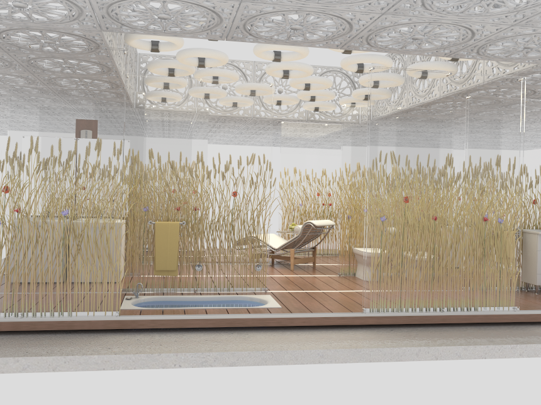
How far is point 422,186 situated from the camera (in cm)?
596

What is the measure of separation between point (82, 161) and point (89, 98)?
1.99 feet

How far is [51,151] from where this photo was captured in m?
5.27

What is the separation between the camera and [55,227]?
209 inches

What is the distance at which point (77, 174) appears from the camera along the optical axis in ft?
17.5

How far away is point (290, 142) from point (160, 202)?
460 cm

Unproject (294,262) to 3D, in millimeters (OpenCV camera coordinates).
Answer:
(388, 956, 8964)

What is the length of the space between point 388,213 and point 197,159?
2.39m

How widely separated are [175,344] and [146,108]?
9.55ft

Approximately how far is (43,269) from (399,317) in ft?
11.9

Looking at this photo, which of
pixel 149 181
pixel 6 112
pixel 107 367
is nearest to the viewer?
pixel 107 367

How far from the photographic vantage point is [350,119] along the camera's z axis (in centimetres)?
840

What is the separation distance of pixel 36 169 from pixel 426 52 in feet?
13.6

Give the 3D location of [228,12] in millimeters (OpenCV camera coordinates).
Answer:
(-366, -1635, 4765)

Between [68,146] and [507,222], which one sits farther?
[507,222]

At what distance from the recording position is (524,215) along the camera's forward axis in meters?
7.58

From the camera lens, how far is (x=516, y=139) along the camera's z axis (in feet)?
20.2

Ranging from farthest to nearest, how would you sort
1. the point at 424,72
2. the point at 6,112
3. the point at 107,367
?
1. the point at 424,72
2. the point at 6,112
3. the point at 107,367

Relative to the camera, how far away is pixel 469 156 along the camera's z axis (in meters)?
6.05

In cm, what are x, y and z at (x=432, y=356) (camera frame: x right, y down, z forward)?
(153, 146, 531)

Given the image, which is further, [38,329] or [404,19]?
[38,329]

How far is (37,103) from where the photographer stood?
5.24m

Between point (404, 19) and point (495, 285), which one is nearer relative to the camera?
point (404, 19)
